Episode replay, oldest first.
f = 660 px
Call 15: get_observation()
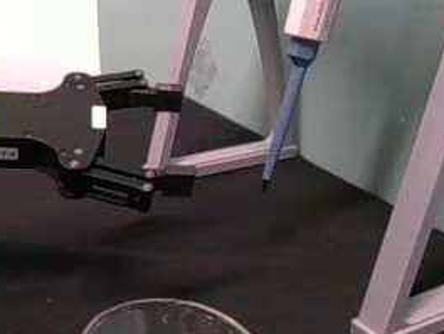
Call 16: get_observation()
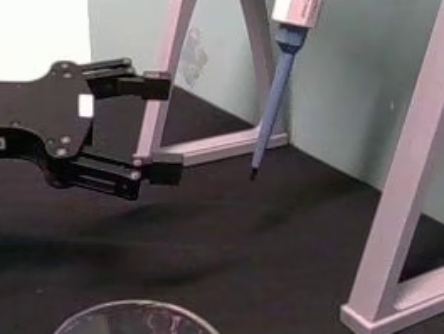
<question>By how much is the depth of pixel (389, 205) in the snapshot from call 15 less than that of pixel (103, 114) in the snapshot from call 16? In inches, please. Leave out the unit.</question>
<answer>7.2</answer>
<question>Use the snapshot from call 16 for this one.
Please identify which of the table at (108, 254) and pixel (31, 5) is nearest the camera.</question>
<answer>table at (108, 254)</answer>
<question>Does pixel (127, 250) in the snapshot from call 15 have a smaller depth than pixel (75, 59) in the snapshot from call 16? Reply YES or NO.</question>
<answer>YES.</answer>
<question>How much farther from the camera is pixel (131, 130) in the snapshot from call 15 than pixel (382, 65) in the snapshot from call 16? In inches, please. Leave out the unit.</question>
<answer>7.1</answer>
